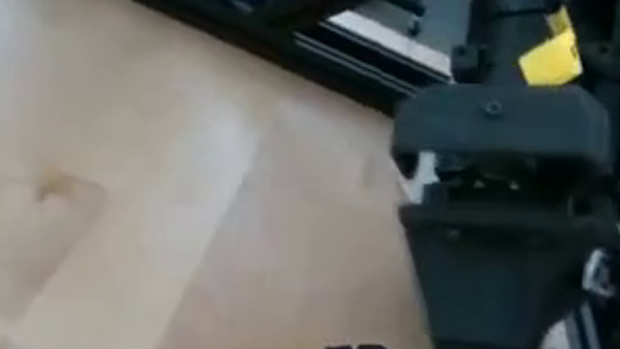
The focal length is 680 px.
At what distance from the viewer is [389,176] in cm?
41.3

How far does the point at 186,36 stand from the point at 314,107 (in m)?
0.099

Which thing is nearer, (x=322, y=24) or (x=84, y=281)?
(x=84, y=281)

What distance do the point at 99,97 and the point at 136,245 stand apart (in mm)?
115

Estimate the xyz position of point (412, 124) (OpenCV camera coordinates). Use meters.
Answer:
(0.027, -0.013, 0.185)

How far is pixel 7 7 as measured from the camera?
0.403 meters

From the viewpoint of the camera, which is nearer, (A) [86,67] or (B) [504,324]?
(B) [504,324]

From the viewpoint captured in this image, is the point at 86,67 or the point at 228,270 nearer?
the point at 228,270

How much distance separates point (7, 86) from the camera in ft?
1.110

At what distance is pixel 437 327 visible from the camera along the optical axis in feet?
0.691

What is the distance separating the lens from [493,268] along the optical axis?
207mm

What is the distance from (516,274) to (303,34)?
32.0 cm

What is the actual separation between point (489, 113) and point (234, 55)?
1.021 feet

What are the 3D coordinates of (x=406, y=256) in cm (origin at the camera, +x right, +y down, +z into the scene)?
(5.0, 4.3, 35.2)

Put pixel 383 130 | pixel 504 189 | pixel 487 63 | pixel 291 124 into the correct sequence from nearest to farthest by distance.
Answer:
pixel 504 189, pixel 487 63, pixel 291 124, pixel 383 130

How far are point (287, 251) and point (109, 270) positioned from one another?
0.286 feet

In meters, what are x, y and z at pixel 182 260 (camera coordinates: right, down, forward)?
(-0.054, 0.036, 0.283)

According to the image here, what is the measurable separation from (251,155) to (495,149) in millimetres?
213

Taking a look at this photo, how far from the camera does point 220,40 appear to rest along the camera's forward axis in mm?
479

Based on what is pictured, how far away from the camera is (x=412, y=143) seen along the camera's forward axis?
0.182 metres

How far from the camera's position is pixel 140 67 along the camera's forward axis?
0.405m

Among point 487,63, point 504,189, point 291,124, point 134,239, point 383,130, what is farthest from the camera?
point 383,130

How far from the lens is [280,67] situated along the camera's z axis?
0.482 m
